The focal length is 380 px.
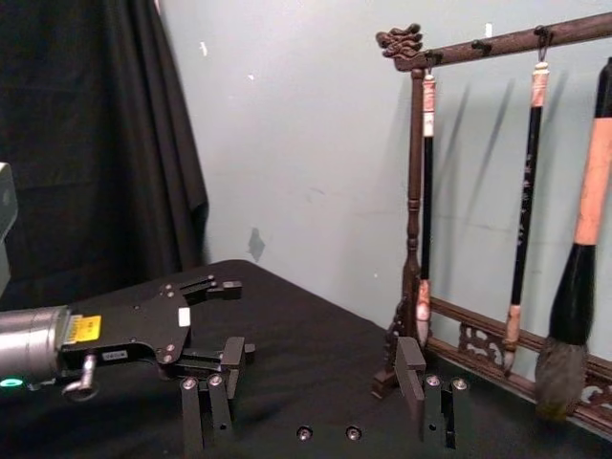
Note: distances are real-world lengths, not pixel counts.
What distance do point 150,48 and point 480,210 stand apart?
819mm

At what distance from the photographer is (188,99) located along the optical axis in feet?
2.941

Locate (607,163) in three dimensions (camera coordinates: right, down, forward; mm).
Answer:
(190, -41, 233)

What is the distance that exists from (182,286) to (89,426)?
19.3 centimetres

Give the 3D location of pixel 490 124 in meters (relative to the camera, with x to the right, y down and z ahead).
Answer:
(0.177, -0.100, 0.355)

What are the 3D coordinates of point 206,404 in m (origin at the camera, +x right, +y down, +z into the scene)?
(-0.035, 0.063, 0.136)

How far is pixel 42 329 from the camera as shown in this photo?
0.916 feet

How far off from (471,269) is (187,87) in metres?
0.761

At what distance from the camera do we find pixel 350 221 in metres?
0.551

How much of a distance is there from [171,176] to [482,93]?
74.2 cm

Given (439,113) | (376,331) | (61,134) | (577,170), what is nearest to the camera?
(577,170)

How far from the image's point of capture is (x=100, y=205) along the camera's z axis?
2.977 feet

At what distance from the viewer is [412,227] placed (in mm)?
371

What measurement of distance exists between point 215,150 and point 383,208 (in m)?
0.492

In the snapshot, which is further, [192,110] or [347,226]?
[192,110]

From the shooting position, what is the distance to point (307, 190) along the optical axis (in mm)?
618

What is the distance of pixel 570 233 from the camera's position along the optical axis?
0.321m

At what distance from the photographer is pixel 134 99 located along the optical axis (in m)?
0.864

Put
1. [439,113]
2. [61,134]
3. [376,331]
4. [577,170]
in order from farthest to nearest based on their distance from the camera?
[61,134] → [376,331] → [439,113] → [577,170]

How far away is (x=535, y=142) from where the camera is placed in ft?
0.859

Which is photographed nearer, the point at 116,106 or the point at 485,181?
the point at 485,181

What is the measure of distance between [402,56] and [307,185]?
0.296 metres

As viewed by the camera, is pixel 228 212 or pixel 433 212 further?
pixel 228 212
